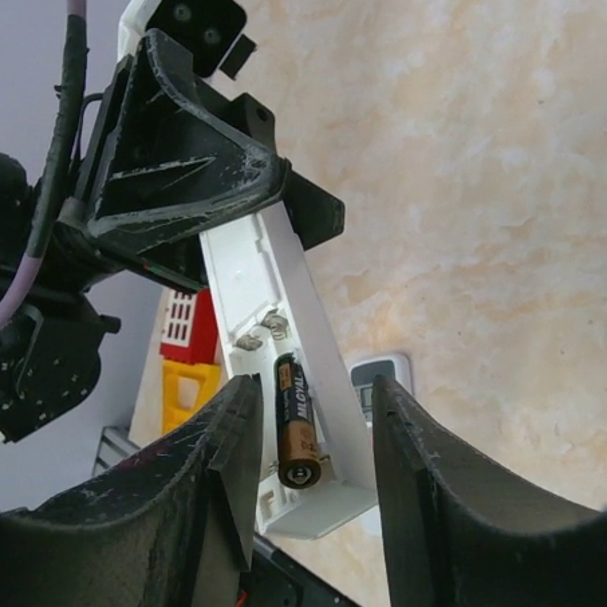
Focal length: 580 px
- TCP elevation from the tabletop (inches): 10.4
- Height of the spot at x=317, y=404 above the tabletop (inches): 10.3
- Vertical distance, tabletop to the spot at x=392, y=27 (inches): 0.0
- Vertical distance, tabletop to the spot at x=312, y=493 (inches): 10.6
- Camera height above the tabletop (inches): 14.6
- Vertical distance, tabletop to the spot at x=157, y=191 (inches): 10.5
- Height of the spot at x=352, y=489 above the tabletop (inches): 10.2
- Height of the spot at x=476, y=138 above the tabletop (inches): 0.0
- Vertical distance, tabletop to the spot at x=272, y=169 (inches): 10.3
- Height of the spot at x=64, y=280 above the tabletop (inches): 9.9
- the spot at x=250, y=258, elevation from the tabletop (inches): 10.2
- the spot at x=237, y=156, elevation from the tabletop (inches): 10.4
